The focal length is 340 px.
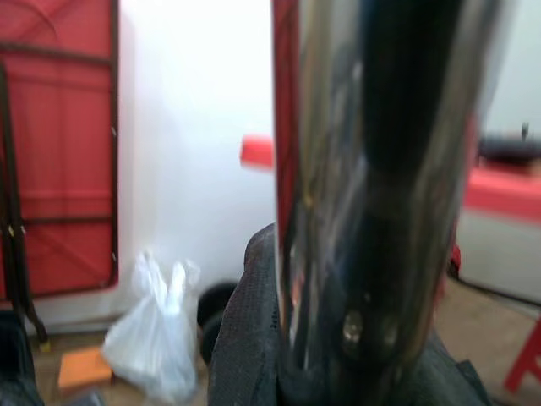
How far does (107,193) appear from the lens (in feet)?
2.977

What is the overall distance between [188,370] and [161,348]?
0.331ft

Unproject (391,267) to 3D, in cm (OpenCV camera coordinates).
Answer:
(2.8, 1.6, 7.9)

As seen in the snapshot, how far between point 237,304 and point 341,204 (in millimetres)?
42

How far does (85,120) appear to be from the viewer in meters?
0.850

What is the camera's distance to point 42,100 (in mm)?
805

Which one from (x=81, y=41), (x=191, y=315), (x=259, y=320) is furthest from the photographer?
(x=191, y=315)

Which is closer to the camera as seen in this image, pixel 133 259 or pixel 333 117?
pixel 333 117

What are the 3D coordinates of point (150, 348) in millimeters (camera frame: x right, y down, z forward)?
(-303, 381, 862)

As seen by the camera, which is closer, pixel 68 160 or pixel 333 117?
pixel 333 117

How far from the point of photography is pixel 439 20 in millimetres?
69

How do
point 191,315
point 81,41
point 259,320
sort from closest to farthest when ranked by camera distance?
1. point 259,320
2. point 81,41
3. point 191,315

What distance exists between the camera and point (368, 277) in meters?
0.076

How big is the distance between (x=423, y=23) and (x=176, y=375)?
0.957m

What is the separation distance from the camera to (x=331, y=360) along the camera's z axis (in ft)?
0.229

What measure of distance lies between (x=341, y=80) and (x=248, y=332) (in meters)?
0.060

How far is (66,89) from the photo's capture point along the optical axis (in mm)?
820

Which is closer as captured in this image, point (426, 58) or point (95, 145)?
point (426, 58)

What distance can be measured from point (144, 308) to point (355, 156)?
93.7 cm

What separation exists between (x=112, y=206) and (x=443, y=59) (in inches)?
38.08

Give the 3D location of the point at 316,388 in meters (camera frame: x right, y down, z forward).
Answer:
(0.009, 0.038, 0.067)

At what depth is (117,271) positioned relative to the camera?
0.962 meters

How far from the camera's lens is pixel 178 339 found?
2.914ft
